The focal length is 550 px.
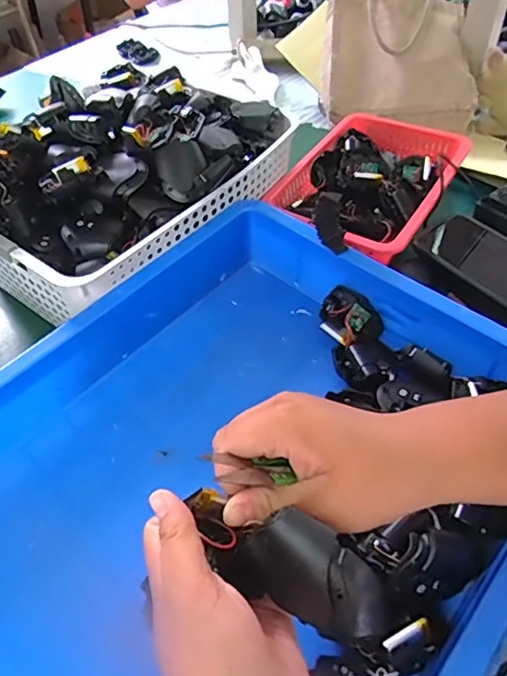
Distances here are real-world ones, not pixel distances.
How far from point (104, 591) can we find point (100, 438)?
12.0cm

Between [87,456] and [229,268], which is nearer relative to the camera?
[87,456]

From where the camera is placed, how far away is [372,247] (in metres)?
0.56

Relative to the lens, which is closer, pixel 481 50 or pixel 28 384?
pixel 28 384

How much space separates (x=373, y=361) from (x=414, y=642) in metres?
0.22

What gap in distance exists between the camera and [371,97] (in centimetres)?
75.0

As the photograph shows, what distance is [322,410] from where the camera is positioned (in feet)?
1.03

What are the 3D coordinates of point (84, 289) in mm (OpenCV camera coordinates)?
(-147, -43, 470)

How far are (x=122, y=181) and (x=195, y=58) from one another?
2.074 feet

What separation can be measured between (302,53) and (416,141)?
0.25m

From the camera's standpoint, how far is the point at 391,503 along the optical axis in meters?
0.30

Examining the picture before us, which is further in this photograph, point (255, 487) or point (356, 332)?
point (356, 332)

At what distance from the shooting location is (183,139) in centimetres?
55.5

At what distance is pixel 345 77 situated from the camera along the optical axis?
2.444 ft

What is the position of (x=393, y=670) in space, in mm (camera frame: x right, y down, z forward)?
(84, 198, 362)

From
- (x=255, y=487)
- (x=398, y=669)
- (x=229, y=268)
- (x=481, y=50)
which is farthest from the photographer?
(x=481, y=50)

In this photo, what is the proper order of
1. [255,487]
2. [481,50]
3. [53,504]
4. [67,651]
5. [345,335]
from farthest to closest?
[481,50] > [345,335] > [53,504] > [67,651] > [255,487]

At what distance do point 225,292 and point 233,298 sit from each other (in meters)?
0.01

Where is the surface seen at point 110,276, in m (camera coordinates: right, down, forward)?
(-0.128, -0.056, 0.482)

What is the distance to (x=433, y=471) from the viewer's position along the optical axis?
304mm

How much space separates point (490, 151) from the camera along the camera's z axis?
2.501 ft

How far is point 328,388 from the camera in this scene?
0.52m

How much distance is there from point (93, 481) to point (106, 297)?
15.8cm
